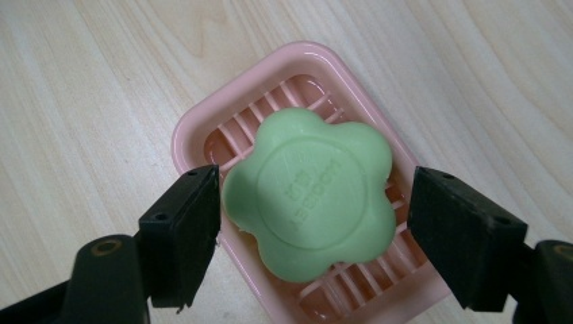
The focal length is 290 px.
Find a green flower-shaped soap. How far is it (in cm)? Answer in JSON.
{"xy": [304, 199], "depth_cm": 10.1}
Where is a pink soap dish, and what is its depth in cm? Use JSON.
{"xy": [380, 290], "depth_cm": 12.9}
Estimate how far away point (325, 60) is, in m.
0.124
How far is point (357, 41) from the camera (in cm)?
15.5
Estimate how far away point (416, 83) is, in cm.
15.1
